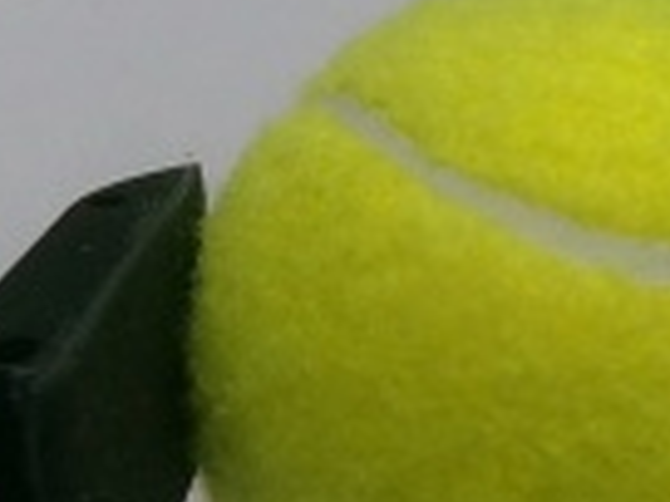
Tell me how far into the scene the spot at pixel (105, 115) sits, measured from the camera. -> 304 millimetres.
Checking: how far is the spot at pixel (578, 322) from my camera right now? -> 76 millimetres.
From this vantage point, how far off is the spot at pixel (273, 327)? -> 89 millimetres.
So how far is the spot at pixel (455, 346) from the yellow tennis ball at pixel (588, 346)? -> 10 millimetres.
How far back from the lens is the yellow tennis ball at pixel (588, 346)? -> 75 millimetres.
